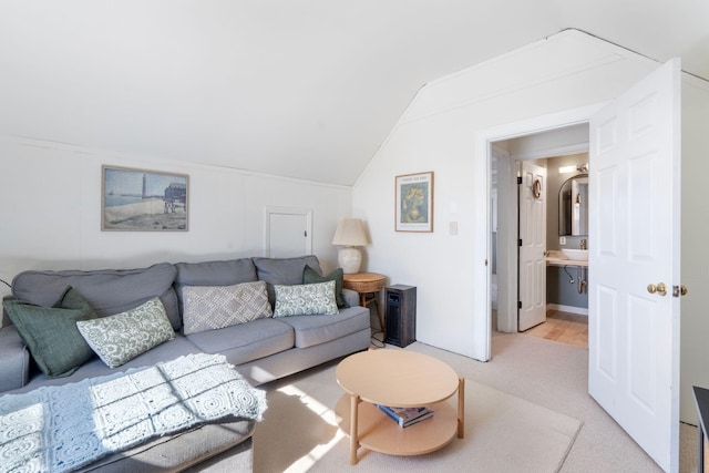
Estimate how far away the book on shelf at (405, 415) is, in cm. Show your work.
Edge pixels: (379, 409), (433, 411)
Actual span ≈ 29.7 cm
Apparent span = sqrt((433 - 379)^2 + (411 - 409)^2) = 54 px
Focal length ≈ 330 px
Distance from the camera = focal length * actual span / apparent span = 330 * 29.7 / 54 = 181.5 cm
